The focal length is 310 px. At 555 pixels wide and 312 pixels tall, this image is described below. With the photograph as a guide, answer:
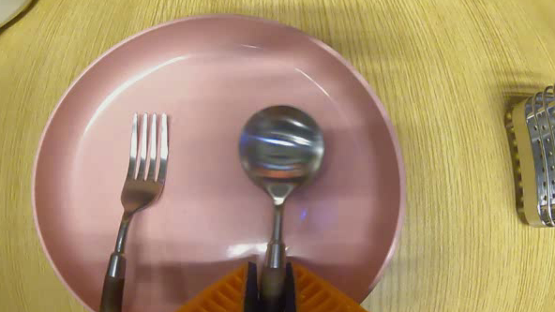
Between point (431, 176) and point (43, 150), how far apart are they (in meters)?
0.235

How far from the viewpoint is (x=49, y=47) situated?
0.663 feet

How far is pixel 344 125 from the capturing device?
0.166 metres

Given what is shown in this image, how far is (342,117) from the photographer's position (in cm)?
16.7

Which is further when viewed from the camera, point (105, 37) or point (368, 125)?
point (105, 37)

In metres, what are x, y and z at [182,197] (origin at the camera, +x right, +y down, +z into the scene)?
(-0.053, 0.027, 0.166)

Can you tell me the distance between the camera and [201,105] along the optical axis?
176mm

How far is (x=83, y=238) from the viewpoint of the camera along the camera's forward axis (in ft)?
0.503

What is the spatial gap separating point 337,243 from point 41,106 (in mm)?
241

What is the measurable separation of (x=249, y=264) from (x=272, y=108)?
92 millimetres

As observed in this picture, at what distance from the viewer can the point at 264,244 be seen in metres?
0.159

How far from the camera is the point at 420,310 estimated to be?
0.494 ft

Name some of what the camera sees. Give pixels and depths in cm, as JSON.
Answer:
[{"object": "table", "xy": [432, 30], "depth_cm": 19.4}, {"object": "plate", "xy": [357, 105], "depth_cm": 15.9}, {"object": "spoon", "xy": [279, 170], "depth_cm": 15.0}]

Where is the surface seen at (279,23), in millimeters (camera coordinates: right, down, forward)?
(2, -86, 160)

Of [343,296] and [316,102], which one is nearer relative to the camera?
[343,296]

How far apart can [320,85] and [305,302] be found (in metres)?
0.129

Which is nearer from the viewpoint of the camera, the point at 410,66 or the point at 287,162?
the point at 287,162

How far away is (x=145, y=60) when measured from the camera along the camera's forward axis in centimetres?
17.4
